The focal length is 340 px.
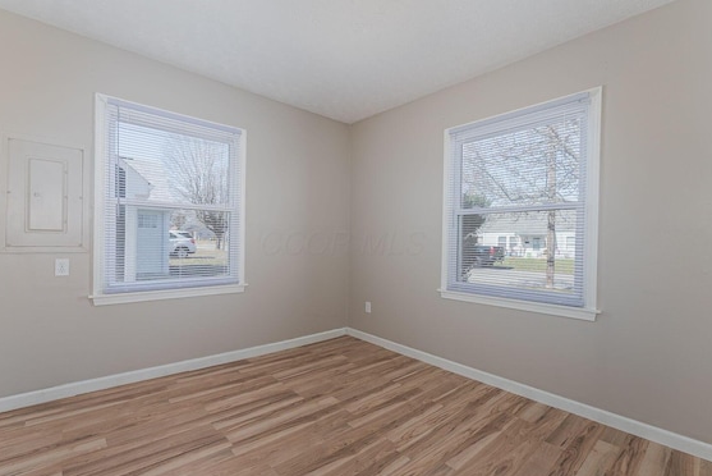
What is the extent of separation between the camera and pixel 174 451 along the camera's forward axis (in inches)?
76.5

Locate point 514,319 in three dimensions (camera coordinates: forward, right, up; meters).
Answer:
(2.90, 1.32, -0.68)

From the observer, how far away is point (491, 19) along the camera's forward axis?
2383 millimetres

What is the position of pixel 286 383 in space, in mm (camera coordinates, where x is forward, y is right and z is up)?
(2916, -606, -1263)

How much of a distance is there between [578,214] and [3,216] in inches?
161

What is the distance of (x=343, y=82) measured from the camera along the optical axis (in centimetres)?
329

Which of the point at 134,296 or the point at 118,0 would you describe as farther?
the point at 134,296

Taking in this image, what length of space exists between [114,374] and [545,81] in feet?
13.7

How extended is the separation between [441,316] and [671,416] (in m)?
1.69

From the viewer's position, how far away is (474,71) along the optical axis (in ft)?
10.0

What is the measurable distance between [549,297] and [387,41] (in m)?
2.34

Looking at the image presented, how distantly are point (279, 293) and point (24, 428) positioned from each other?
2.19 m

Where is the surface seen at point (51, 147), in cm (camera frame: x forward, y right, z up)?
(242, -225, 66)

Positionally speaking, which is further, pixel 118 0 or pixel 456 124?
pixel 456 124

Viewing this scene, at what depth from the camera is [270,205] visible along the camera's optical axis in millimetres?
3676

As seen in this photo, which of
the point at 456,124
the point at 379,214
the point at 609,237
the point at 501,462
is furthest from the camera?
the point at 379,214

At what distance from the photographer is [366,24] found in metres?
2.43

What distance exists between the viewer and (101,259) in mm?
2627

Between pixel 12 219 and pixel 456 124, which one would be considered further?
pixel 456 124

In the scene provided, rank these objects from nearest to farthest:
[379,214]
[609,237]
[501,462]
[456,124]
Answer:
1. [501,462]
2. [609,237]
3. [456,124]
4. [379,214]

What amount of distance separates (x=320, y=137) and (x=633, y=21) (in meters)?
2.89

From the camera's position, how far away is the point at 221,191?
335 centimetres

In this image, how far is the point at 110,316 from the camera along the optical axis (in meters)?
2.68
